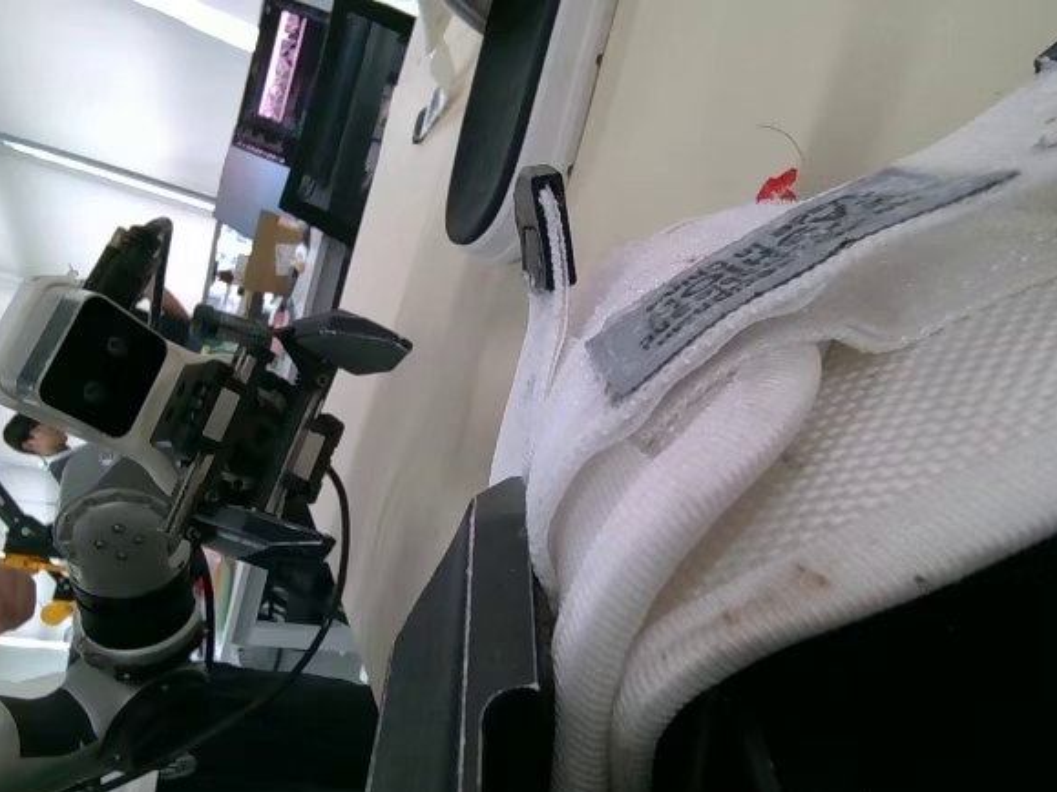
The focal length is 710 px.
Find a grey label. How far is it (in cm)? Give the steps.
Location: (782, 265)
Endpoints: (595, 366), (931, 177)
Span in the image = √((931 − 595)² + (366 − 177)²) = 386 px
True span ≈ 3.6 cm
Distance from the camera = focal length × true span / span in the image = 710 × 3.6 / 386 = 6.6 cm
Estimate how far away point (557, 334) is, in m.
0.096
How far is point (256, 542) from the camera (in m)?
0.238
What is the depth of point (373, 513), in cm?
41.7
